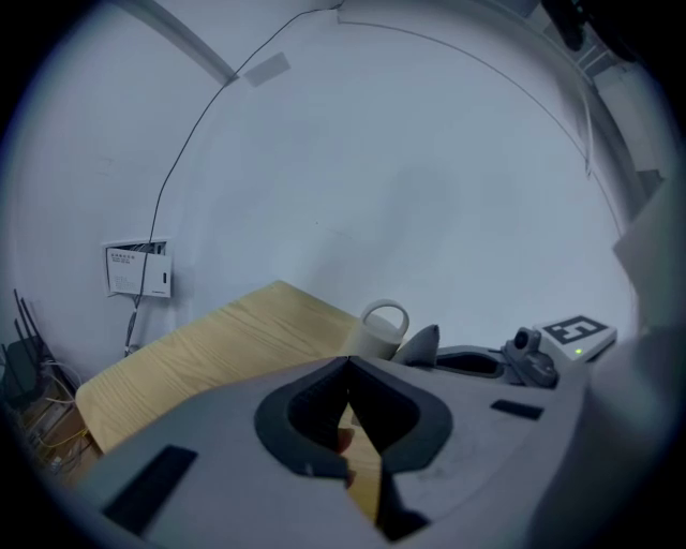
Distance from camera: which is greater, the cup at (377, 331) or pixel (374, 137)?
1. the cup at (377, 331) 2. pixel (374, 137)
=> 2. pixel (374, 137)
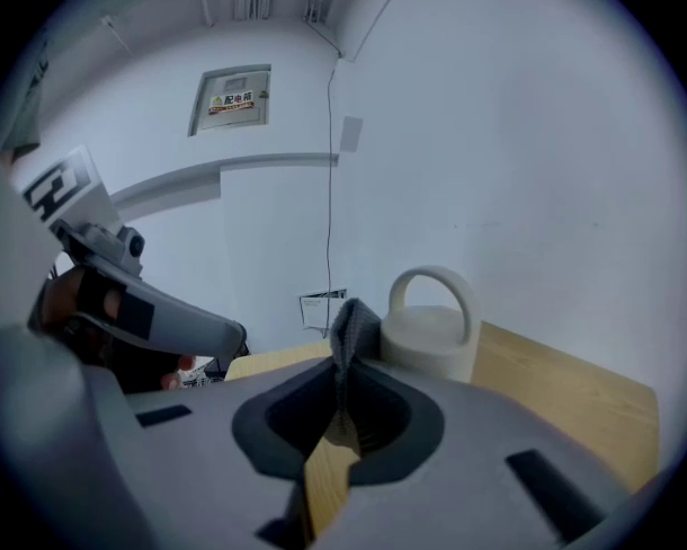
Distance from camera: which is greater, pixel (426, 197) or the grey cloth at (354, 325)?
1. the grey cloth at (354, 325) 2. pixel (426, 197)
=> 2. pixel (426, 197)
